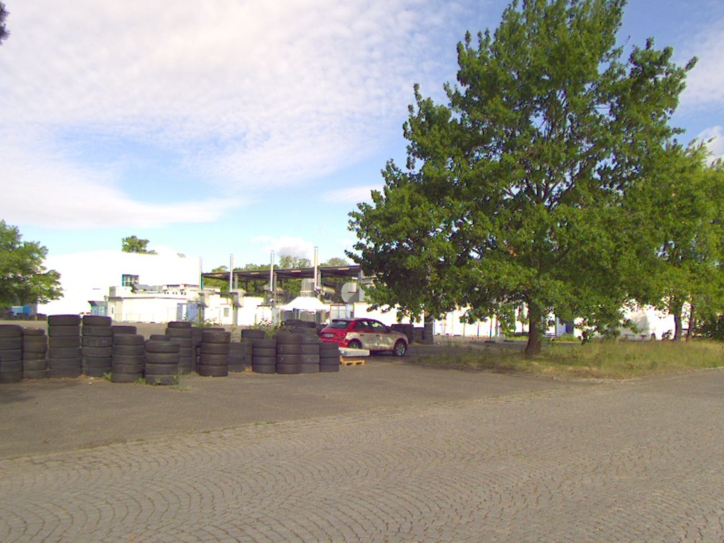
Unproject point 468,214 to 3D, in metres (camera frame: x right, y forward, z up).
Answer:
(3.13, 19.95, 1.64)

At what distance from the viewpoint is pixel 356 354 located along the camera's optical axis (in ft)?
70.0

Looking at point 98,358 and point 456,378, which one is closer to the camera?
point 98,358

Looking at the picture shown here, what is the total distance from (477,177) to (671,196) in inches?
206

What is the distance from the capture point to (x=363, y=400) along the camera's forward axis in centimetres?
1085

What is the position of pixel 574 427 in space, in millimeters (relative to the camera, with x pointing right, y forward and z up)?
(2842, 8946, -2021)

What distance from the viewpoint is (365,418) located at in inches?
361

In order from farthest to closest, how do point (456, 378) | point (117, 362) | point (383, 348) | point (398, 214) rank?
point (383, 348) > point (398, 214) > point (456, 378) > point (117, 362)

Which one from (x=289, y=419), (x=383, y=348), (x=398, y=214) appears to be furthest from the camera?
(x=383, y=348)

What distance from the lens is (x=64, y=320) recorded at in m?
13.4

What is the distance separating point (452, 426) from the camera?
28.9ft

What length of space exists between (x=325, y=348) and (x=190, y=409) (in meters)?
9.16

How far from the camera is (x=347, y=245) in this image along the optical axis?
22.8m

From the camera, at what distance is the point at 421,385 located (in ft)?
44.2

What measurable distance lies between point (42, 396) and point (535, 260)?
16735mm

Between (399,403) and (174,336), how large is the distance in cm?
483

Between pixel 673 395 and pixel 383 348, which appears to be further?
pixel 383 348

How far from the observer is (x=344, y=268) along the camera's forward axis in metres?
80.2

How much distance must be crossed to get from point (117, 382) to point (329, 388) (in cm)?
391

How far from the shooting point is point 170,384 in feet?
38.0

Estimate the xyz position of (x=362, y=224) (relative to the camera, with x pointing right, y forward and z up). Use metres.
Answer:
(-0.04, 19.75, 1.35)

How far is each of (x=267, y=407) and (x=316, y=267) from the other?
219 ft

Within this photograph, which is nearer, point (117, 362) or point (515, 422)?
point (515, 422)
